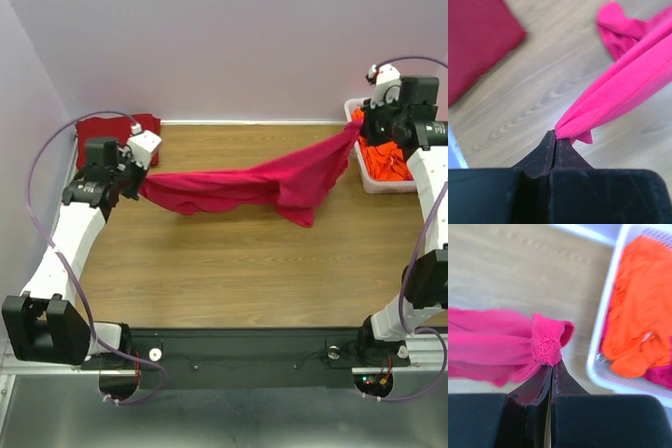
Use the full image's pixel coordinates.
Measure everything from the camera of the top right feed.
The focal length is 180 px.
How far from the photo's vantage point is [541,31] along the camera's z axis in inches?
14.36

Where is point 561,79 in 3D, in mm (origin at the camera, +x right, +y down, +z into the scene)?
(4, -63, 352)

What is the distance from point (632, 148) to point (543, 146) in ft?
0.838

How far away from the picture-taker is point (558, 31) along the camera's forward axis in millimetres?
355

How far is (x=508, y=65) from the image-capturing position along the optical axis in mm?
383

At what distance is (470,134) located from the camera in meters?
0.407

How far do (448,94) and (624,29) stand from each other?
1.168 ft

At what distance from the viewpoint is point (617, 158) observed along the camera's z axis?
0.322 meters

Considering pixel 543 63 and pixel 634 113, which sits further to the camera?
pixel 543 63

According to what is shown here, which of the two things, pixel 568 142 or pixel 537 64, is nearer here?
pixel 568 142

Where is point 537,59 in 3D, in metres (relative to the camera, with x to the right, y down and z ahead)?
(-0.044, -0.104, 0.366)

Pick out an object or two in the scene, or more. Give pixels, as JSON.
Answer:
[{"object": "cloth", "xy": [638, 74]}]

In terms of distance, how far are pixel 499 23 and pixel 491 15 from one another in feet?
0.084

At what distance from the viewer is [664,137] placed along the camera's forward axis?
303mm

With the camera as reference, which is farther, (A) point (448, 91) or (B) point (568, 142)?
(A) point (448, 91)

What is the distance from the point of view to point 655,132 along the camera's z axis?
0.307 meters

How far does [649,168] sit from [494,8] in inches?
16.36

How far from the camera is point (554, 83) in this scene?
1.168ft
